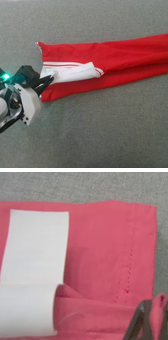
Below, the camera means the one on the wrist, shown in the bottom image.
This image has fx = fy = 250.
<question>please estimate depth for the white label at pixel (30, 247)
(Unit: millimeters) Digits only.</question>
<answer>132</answer>
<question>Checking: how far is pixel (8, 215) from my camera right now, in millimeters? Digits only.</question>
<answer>150</answer>
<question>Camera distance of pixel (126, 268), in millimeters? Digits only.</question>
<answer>127</answer>
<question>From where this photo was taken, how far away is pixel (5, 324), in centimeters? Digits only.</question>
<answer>10.7</answer>
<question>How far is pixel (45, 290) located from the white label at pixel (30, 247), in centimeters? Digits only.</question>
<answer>3.0</answer>
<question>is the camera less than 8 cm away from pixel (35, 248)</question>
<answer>No.</answer>
